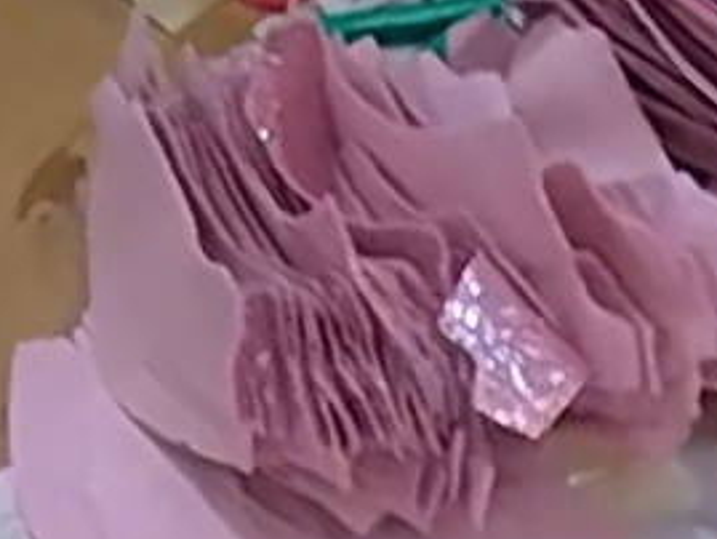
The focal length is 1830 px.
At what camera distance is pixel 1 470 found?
42.4 centimetres

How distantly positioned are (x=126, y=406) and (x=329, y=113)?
0.277 ft

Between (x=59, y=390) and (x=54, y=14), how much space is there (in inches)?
5.80

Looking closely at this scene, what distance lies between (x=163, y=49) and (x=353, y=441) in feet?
0.406

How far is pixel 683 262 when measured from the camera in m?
0.368

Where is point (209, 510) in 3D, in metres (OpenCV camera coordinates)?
(-0.034, 0.055, 0.419)

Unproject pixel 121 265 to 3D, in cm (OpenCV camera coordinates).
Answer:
(-5.7, -0.1, 43.8)

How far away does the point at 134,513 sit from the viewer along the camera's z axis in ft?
1.378

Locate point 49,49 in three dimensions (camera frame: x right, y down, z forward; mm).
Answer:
(-91, -65, 530)

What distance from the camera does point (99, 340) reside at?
44.7 cm

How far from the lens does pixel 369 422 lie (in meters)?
0.363

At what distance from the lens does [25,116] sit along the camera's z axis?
50.8cm

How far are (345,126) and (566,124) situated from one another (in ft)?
0.219

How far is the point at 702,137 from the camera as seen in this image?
43.6 cm

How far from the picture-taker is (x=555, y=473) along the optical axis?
42.7 cm

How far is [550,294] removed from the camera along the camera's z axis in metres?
0.390
